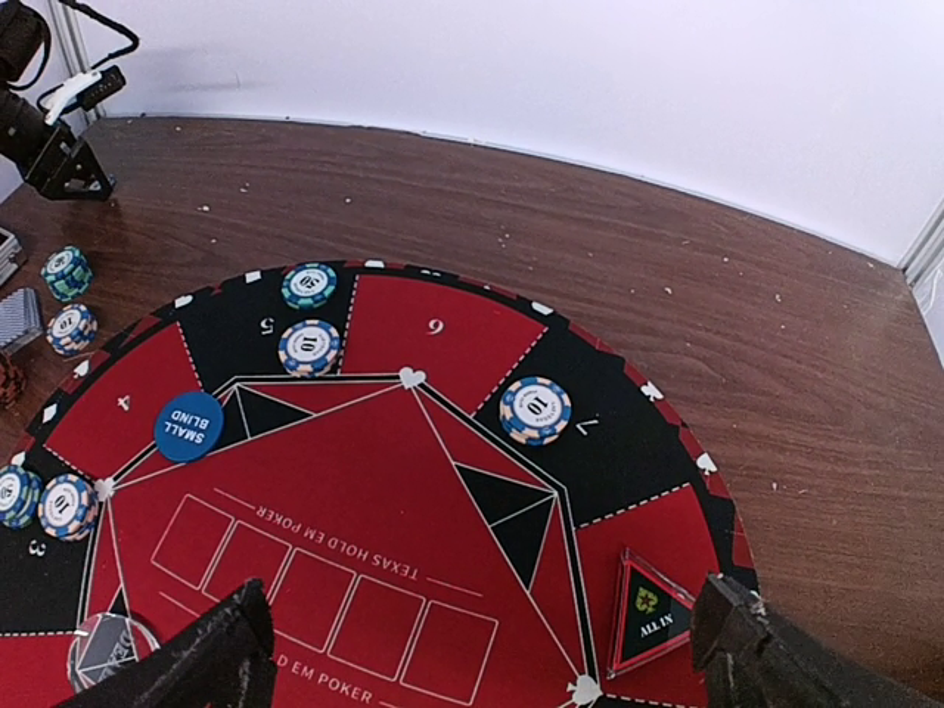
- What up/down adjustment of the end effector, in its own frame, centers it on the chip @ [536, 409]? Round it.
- down by 6 centimeters
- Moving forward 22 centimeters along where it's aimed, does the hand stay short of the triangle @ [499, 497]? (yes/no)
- no
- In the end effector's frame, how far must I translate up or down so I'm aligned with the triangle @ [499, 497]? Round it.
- down by 9 centimeters
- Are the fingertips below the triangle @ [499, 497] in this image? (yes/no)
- yes
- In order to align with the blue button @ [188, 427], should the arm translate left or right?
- left
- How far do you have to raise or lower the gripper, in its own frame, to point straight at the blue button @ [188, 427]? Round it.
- down by 6 centimeters
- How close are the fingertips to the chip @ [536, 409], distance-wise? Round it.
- approx. 20 centimeters
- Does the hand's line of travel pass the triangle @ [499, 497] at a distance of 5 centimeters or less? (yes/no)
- no
